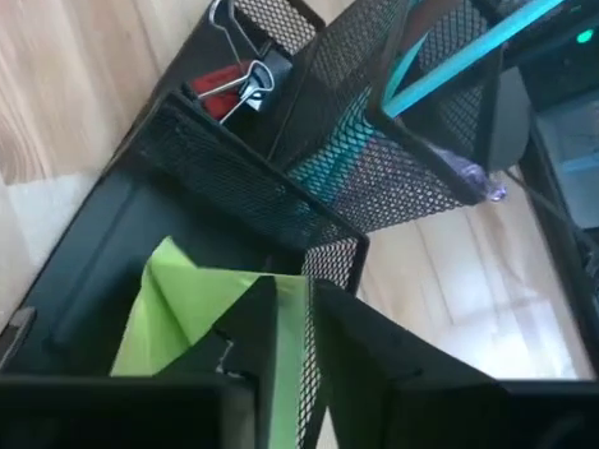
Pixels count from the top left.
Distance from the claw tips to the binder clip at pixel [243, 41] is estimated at 16.5 centimetres.
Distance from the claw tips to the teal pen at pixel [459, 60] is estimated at 11.4 centimetres.
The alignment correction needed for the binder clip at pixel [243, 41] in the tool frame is 1.8 centimetres to the left and 7.0 centimetres up.
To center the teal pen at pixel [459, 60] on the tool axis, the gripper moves 6.6 centimetres to the right and 5.9 centimetres up.
